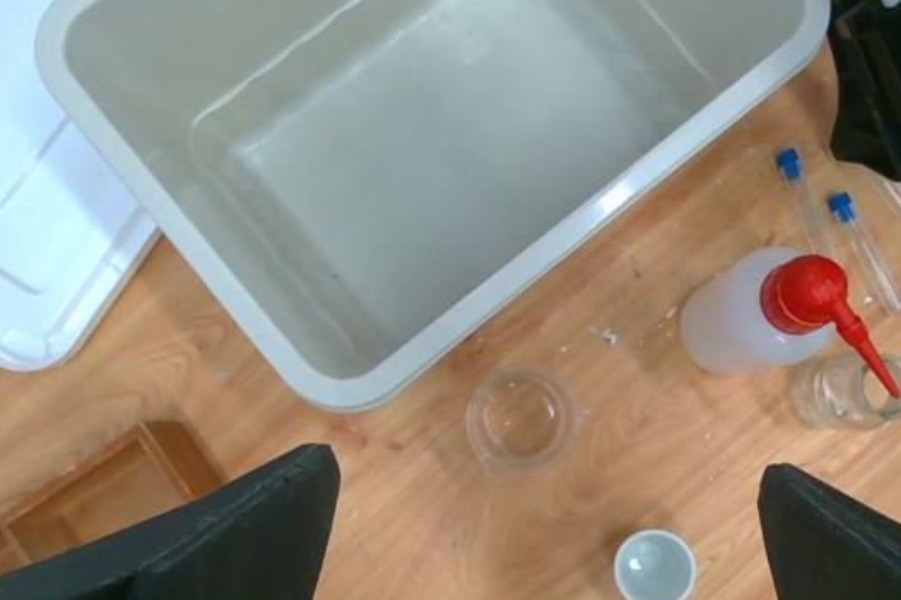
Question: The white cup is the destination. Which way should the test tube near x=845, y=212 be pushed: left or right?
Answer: left

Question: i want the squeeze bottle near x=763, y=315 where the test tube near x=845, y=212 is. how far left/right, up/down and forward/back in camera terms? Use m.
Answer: 0.085 metres to the right / 0.073 metres up / 0.114 metres forward

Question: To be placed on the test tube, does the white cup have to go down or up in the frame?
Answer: up

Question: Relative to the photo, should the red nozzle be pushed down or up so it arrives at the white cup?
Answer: down

